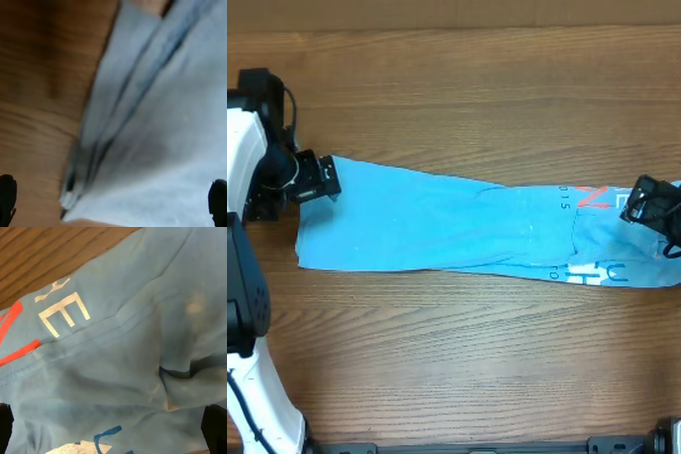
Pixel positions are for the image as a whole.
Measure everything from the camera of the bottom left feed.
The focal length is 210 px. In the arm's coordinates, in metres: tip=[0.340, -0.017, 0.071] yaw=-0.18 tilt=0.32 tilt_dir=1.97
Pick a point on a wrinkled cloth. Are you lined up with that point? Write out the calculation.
Wrinkled cloth: at (159, 353)
Spot straight below the gripper: (121, 374)
Gap right in the image ≈ 0.027 m
Gap up in the image ≈ 0.016 m
Image right, in the arm's axes = (cos(yaw), sin(yaw)) = (cos(-0.18), sin(-0.18)) = (0.984, -0.179)
Image up, in the arm's axes = (-sin(yaw), cos(yaw)) = (0.179, 0.984)
Move = gap right × image right + gap up × image up = 0.027 × (0.984, -0.179) + 0.016 × (0.179, 0.984) = (0.029, 0.011) m
Goal = tip + move = (0.340, -0.017) + (0.029, 0.011) = (0.369, -0.006) m
Distance to move = √(0.029² + 0.011²) = 0.031 m
Lined up (within 0.02 m)? 0.031 ≥ 0.02, so no
